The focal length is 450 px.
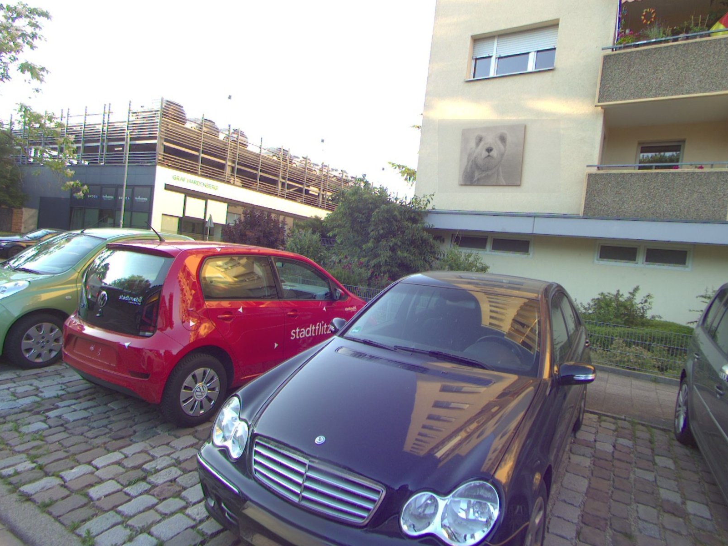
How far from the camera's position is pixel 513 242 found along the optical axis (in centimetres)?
1247

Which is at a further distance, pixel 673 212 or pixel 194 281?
pixel 673 212

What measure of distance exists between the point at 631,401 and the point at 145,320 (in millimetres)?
5510

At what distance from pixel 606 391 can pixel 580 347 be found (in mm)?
2712

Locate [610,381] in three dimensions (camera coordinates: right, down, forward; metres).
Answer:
(3.57, 1.51, 6.45)

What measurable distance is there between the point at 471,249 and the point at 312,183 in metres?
28.9

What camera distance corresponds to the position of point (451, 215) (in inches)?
495

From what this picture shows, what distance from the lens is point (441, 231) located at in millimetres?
13566

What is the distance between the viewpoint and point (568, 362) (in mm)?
3063

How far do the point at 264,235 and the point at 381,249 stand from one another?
12.8ft

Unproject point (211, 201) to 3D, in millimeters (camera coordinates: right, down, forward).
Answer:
(-10574, -4791, 31303)

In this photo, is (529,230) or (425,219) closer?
(529,230)

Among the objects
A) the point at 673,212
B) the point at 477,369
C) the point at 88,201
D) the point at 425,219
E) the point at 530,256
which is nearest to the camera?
the point at 477,369

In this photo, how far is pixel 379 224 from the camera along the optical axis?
41.5 feet

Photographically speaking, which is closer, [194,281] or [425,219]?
[194,281]

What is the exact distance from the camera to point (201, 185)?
30342 mm

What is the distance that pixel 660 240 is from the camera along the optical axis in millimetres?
9827

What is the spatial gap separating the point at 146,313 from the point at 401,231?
31.6 ft

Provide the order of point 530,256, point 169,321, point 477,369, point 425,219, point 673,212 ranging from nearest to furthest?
point 169,321
point 477,369
point 673,212
point 530,256
point 425,219

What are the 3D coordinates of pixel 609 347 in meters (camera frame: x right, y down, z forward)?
(4.51, 1.32, 8.22)

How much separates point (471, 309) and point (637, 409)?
10.8 ft

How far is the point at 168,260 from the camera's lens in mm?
3631

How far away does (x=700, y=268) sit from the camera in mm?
10046
